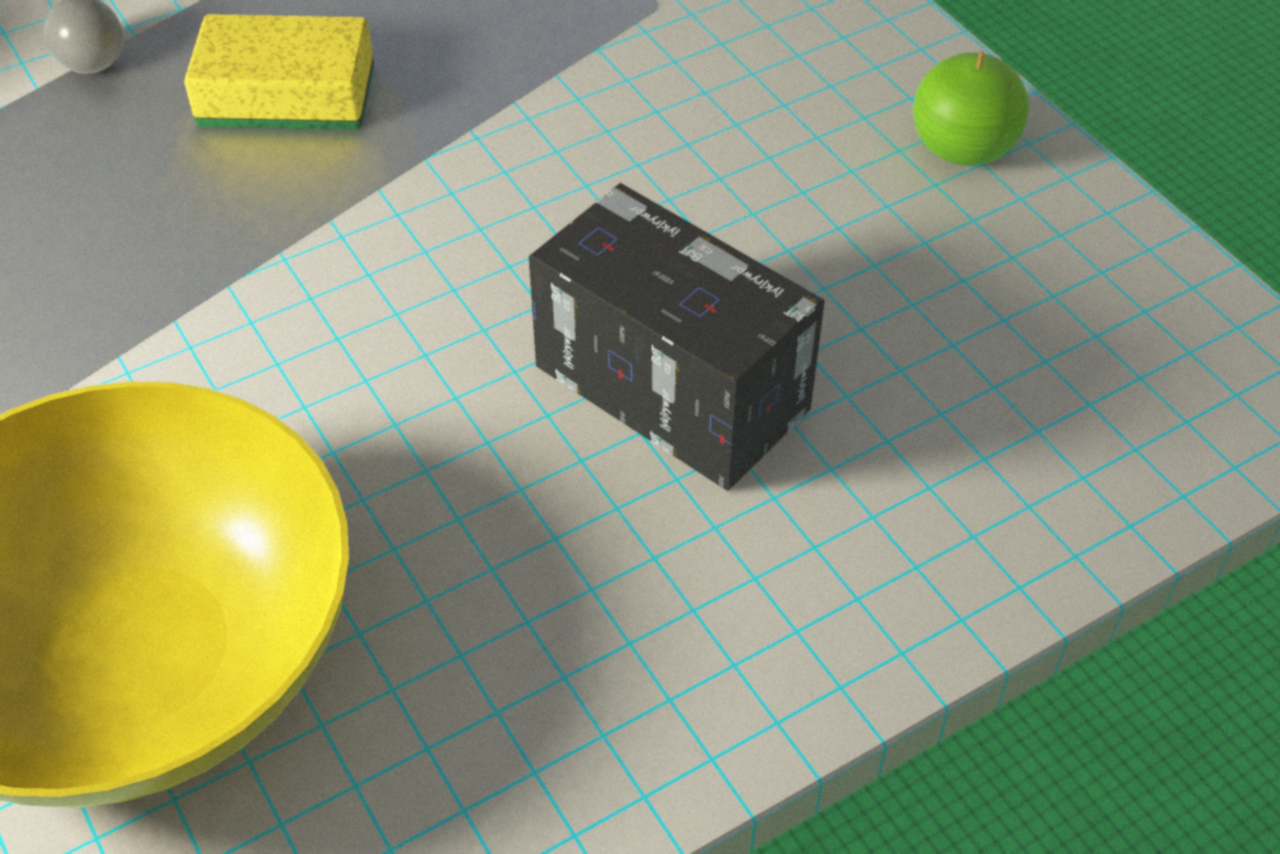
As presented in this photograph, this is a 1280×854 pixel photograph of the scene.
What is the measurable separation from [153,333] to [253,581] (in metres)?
0.169

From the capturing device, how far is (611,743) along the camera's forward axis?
0.683m

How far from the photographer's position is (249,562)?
72.8 centimetres

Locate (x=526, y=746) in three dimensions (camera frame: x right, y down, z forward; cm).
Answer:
(-4.7, 13.1, 68.2)

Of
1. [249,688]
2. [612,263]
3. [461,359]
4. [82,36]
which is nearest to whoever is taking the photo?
[249,688]

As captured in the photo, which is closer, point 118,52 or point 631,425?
point 631,425

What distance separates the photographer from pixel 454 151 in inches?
35.95

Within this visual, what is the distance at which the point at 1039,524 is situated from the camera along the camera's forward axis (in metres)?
0.754

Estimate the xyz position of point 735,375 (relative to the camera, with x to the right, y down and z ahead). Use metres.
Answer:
(0.041, -0.022, 0.708)

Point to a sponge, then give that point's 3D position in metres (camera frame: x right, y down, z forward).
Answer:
(281, 72), at (-0.194, -0.192, 0.903)

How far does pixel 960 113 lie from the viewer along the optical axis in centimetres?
86.7

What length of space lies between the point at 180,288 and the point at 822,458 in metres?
0.337

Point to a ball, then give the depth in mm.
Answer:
(83,35), 922 mm

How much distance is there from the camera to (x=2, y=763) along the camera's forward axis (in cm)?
65.5

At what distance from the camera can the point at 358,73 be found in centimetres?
91.0

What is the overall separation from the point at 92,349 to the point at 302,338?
0.102 meters

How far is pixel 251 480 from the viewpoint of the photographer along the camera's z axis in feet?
2.399

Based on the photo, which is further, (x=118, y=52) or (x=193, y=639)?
(x=118, y=52)

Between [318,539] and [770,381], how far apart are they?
208 mm
